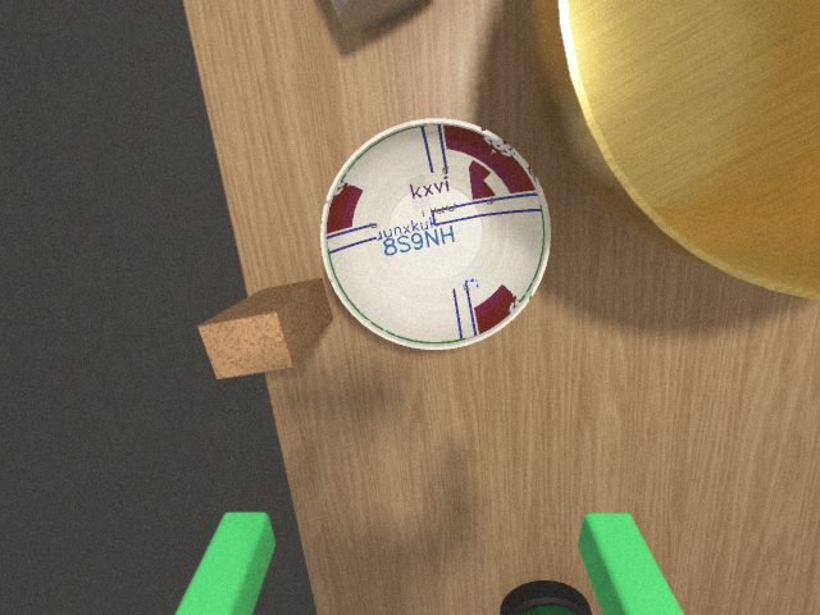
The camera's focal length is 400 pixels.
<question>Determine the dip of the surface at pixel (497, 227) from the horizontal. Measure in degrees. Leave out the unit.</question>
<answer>46</answer>
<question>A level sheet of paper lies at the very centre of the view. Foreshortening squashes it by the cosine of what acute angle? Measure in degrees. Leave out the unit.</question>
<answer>18</answer>
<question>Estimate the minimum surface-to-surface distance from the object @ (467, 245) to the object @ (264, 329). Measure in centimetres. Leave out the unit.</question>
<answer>2.6</answer>
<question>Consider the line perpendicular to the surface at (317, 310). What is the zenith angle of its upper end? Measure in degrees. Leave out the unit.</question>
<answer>90</answer>
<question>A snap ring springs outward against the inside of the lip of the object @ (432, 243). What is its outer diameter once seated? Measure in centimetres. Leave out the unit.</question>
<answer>13.8</answer>
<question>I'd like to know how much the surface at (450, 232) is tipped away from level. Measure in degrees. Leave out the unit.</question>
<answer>0</answer>
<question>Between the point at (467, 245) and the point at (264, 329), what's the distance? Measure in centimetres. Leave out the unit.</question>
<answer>15.5</answer>
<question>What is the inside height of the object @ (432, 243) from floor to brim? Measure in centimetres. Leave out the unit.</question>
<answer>5.4</answer>
